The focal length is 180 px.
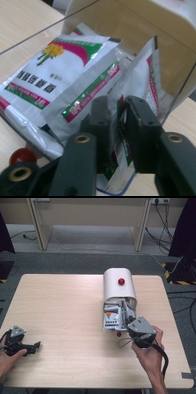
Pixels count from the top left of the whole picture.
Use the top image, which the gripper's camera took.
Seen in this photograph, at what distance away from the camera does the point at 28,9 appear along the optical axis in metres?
0.484

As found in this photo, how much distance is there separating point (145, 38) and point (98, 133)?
0.171m

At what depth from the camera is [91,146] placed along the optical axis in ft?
0.207

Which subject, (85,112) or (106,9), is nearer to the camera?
(85,112)

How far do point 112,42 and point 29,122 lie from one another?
0.078 m

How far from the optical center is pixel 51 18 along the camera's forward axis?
496 millimetres

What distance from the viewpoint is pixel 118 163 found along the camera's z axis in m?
0.092

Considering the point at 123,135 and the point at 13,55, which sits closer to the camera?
the point at 123,135

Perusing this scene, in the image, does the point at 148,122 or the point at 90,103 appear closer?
the point at 148,122

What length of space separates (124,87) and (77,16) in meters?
0.109

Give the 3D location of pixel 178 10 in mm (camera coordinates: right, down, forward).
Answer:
(59, -65, 129)

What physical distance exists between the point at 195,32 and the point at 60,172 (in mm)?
126

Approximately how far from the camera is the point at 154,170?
0.077 m

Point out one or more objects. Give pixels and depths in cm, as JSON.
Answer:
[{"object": "upright sachet", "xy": [138, 82], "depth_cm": 10.4}]

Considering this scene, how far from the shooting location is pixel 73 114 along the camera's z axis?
99 millimetres

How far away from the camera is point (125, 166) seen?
0.094 metres

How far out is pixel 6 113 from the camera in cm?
9.7

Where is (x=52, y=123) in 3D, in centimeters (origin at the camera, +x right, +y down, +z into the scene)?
(-2.4, 1.3, 9.3)
